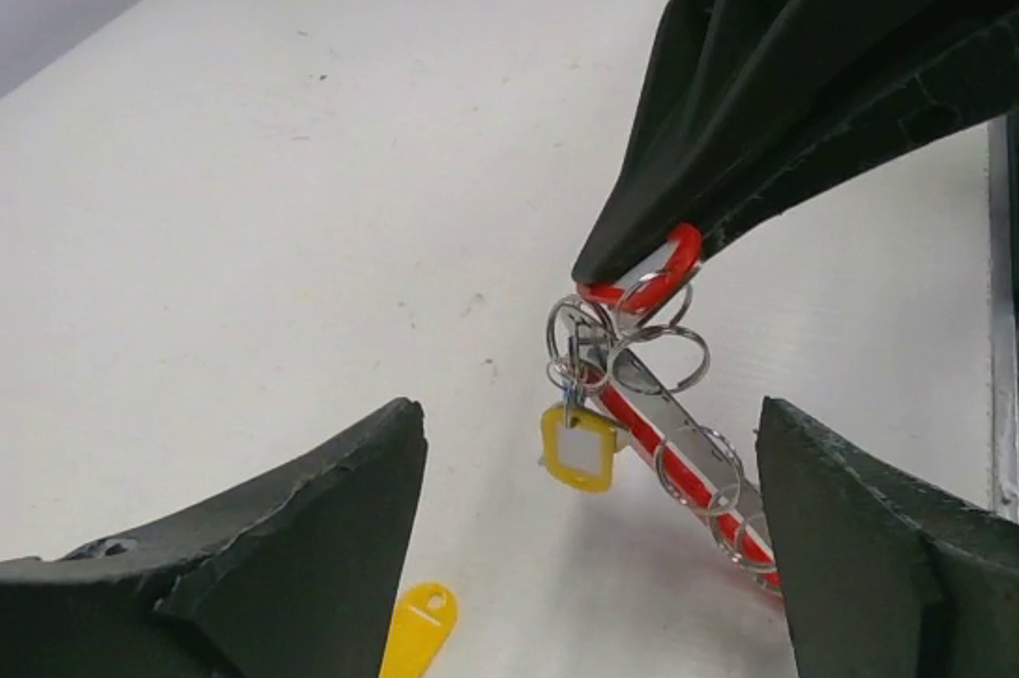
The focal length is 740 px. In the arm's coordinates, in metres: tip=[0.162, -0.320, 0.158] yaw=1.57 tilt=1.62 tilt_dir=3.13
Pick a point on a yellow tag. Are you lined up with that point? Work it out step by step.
Yellow tag: at (577, 454)
Spot straight below the gripper: (642, 651)
Gap right in the image ≈ -0.009 m
Gap up in the image ≈ 0.018 m
Image right, in the arm's axes = (cos(yaw), sin(yaw)) = (cos(1.57), sin(1.57)) = (0.001, 1.000)
Image up, in the arm's axes = (-sin(yaw), cos(yaw)) = (-1.000, 0.001)
Move = gap right · image right + gap up · image up = -0.009 · (0.001, 1.000) + 0.018 · (-1.000, 0.001) = (-0.018, -0.009) m
Goal = tip + move = (0.162, -0.320) + (-0.018, -0.009) = (0.144, -0.329) m
Length of the move = √((-0.018)² + (-0.009)²) = 0.02012 m
Lined up (within 0.02 m)? 0.02012 ≥ 0.02, so no
